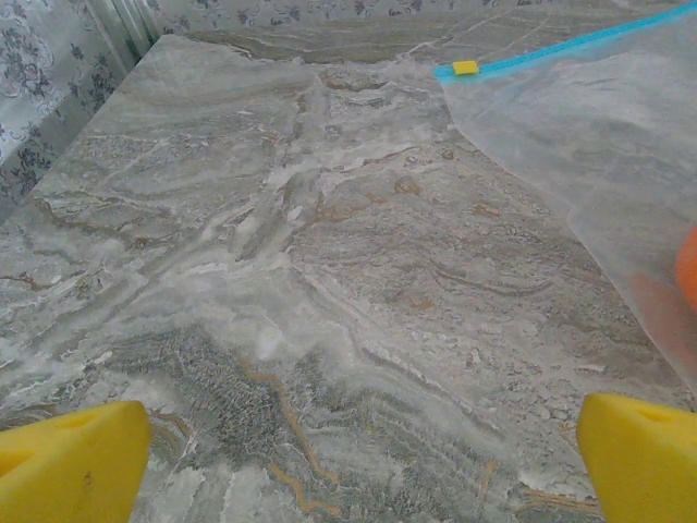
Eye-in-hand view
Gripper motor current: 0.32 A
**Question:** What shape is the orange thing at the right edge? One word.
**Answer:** Round

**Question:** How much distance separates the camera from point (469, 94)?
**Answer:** 27.7 cm

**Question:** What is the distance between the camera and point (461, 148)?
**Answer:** 24.3 cm

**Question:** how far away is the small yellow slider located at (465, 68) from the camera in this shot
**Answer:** 29.6 cm

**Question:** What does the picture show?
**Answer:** A clear bag with a blue seal and yellow slider lies on a grey marble-patterned surface, with an orange object at the right edge and yellow gripper fingers in the lower corners.

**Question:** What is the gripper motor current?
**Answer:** The gripper motor current is 0.32 A.

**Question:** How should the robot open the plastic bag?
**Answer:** Hold the bag and pull the slider along the seal.

